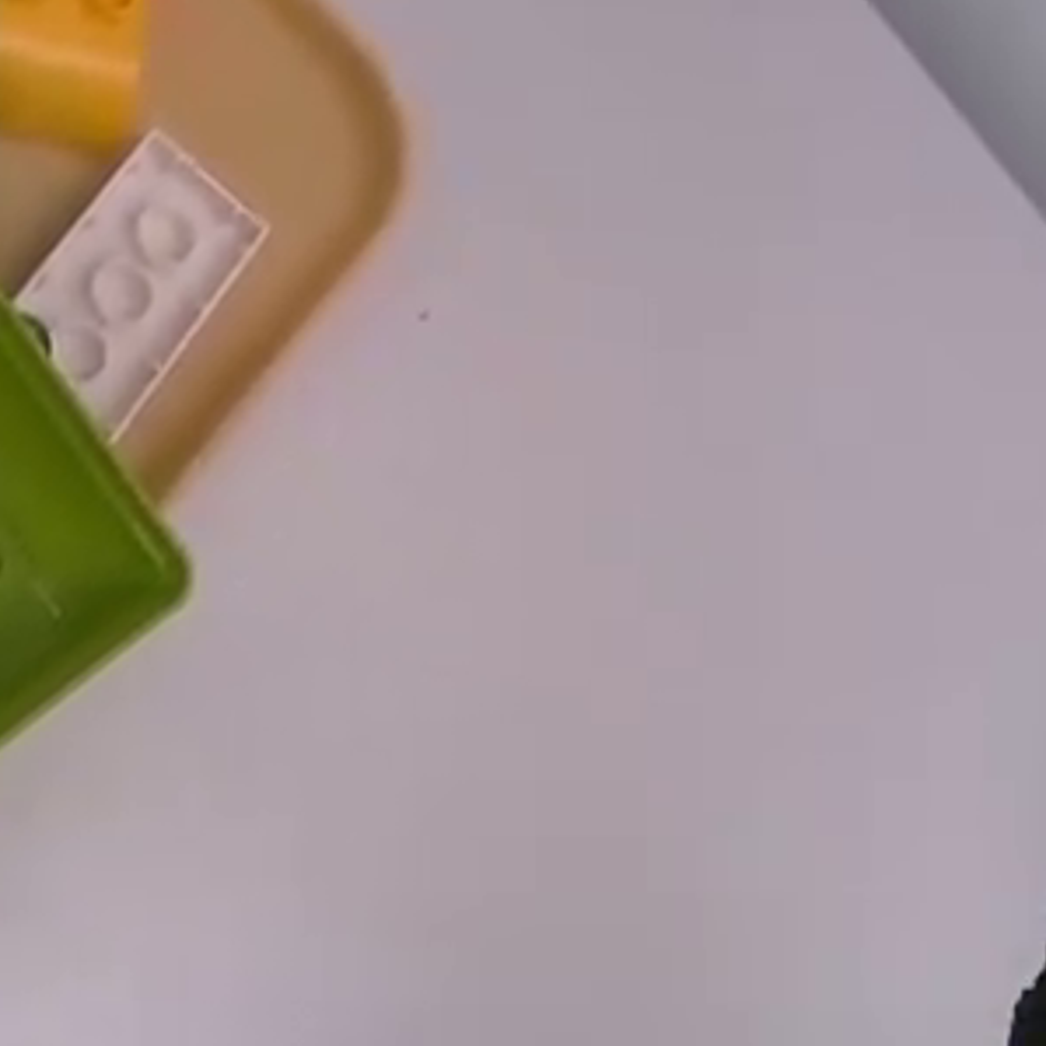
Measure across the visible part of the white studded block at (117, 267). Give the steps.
Real size: about 3.2 cm
Edge pixels: (70, 229), (195, 330)
Size in the image = sqrt((195 - 70)^2 + (330 - 229)^2) = 161 px
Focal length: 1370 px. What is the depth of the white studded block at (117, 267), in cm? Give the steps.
Distance from the camera = focal length * real size / size in the image = 1370 * 3.2 / 161 = 27.2 cm
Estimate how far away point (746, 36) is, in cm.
37.9
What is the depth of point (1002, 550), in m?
0.40
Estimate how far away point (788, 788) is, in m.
0.35
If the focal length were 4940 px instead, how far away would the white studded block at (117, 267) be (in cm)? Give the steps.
Distance from the camera = focal length * real size / size in the image = 4940 * 3.2 / 161 = 98.2 cm
